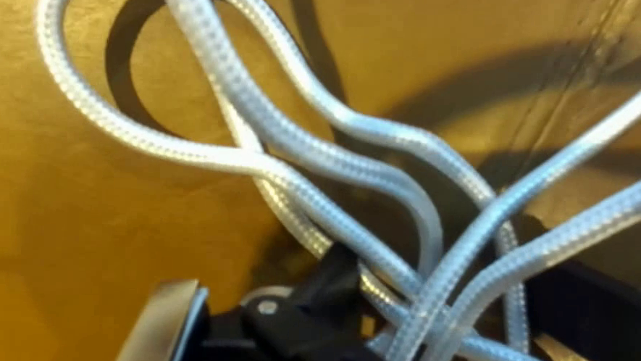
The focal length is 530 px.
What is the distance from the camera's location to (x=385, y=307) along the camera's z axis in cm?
14.3

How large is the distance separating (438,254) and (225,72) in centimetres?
7.5

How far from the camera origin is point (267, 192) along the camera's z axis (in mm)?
147

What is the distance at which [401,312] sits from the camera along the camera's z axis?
0.141m

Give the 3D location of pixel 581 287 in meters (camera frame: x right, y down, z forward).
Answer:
(0.064, 0.026, 0.126)

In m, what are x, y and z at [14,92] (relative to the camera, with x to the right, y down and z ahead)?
(-0.087, -0.025, 0.157)

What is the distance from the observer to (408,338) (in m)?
0.133

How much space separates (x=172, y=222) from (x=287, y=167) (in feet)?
0.127

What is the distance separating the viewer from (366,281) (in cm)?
14.4

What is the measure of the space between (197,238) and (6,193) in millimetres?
57

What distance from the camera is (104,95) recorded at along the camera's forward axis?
15.5 centimetres

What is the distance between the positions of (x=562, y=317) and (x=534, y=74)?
0.064 metres

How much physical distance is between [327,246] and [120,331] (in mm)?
67

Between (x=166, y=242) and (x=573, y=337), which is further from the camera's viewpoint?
(x=166, y=242)

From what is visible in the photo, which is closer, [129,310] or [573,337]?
[573,337]

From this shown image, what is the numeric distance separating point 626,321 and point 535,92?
0.061 m

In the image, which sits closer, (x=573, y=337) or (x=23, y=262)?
(x=573, y=337)

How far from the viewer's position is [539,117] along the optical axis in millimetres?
140

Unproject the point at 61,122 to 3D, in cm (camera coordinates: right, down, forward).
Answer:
(-7.3, -1.6, 15.5)

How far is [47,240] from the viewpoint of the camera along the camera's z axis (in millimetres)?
157

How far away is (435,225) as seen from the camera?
14.6cm
